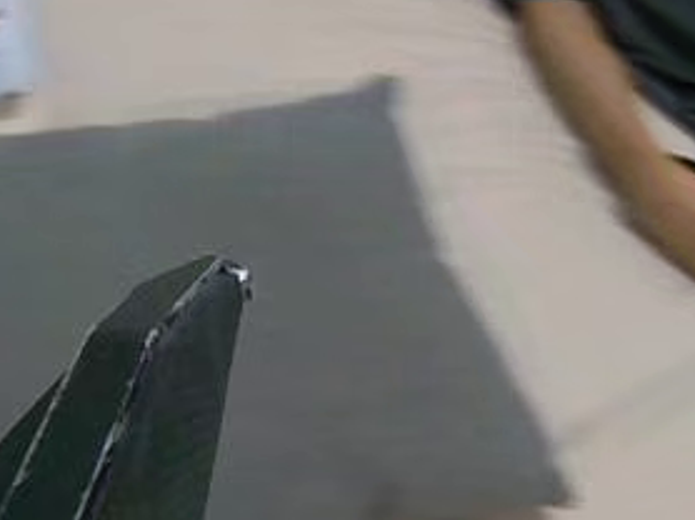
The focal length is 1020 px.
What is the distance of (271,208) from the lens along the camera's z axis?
0.517m

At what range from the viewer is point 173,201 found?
507mm

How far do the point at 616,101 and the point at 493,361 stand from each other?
1.151 feet

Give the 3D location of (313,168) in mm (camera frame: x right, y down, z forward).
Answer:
(-16, -49, 546)

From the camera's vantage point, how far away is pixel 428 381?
0.509 metres

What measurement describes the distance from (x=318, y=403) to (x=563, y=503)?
15.8 cm

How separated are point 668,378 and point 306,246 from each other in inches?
11.70

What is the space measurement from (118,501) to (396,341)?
1.411 feet

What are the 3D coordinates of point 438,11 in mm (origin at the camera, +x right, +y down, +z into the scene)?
(84, -227, 916)

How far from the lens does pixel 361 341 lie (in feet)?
1.640

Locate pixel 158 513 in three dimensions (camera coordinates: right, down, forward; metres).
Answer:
(-0.015, 0.021, 0.091)

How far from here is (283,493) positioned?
0.468 m

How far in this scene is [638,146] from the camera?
2.525 ft

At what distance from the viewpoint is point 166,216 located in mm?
500

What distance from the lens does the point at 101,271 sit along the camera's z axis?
1.558ft

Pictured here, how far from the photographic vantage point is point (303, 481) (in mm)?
472

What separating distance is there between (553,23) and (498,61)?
0.198 feet
